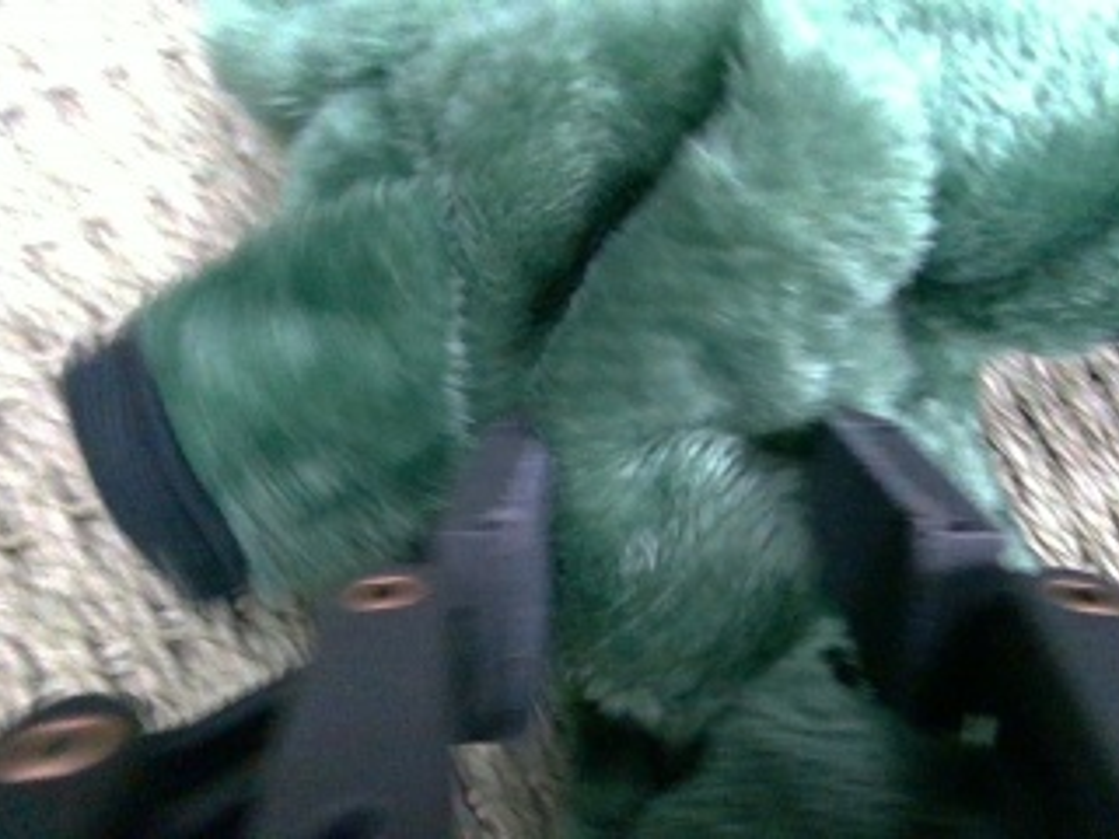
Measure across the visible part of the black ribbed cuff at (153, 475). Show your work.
Physical span ≈ 1.1 cm
Edge pixels: (107, 499), (182, 462)
Apparent span = √((182 − 107)² + (499 − 462)²) = 84 px
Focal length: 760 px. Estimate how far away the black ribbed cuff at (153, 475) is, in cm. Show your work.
Distance = focal length × physical span ÷ apparent span = 760 × 1.1 ÷ 84 = 10.0 cm
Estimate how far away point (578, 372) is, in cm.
9.3
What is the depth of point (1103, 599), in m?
0.067
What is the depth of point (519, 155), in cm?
8.9
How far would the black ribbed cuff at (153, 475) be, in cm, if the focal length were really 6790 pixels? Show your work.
Distance = focal length × physical span ÷ apparent span = 6790 × 1.1 ÷ 84 = 88.9 cm
